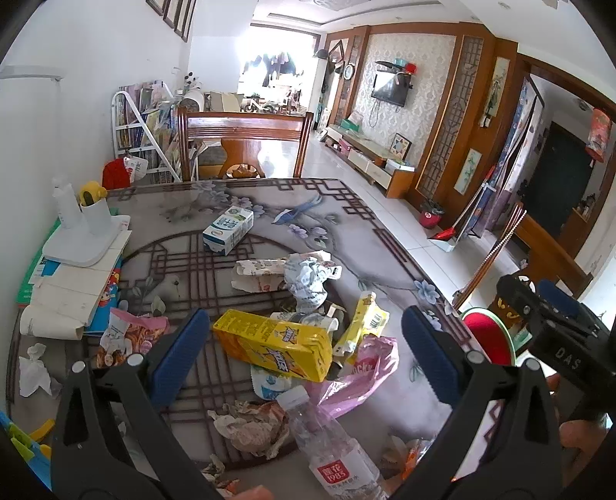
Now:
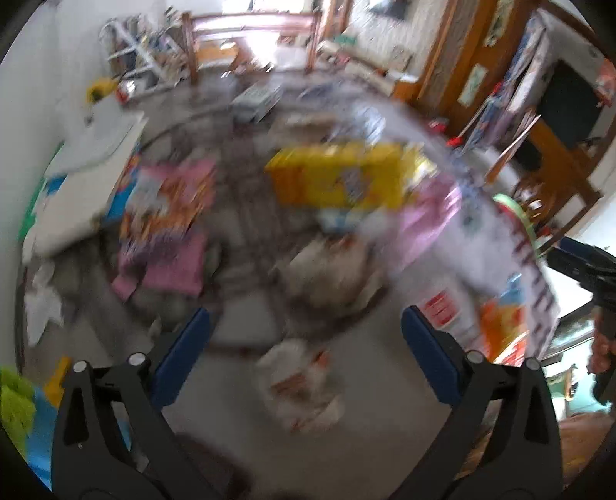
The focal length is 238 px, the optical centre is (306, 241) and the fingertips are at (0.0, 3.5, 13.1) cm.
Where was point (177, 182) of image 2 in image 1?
[139, 330]
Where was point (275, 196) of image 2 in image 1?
[222, 348]
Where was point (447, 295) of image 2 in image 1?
[342, 463]
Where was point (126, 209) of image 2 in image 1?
[101, 344]
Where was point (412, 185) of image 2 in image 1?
[349, 350]
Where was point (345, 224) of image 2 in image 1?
[272, 390]
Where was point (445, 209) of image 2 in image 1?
[382, 370]
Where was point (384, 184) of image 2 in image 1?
[306, 365]
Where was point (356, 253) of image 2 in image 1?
[273, 418]
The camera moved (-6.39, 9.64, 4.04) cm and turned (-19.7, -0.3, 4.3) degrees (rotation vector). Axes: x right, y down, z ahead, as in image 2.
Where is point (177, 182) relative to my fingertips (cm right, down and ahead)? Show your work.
Same point in image 1: (139, 330)
Lens distortion: too large to triangulate
Depth: about 19.7 cm
Right of the camera: about -12.2 cm
Down from the camera: about -5.6 cm
From the fingertips = (right, down, depth) - fingertips = (-12.2, -5.6, 19.7) - (0.0, 3.5, 13.1) = (-12.2, -9.1, 6.6) cm
Would the fingertips close on that exact spot? no
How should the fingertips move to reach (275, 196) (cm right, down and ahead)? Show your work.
Same point in image 1: (222, 348)
Lens distortion: too large to triangulate
Depth: about 28.2 cm
Right of the camera: about -3.8 cm
Down from the camera: about -5.5 cm
From the fingertips = (right, down, depth) - fingertips = (-3.8, -5.5, 28.2) - (0.0, 3.5, 13.1) = (-3.8, -9.0, 15.1) cm
Would the fingertips close on that exact spot? no
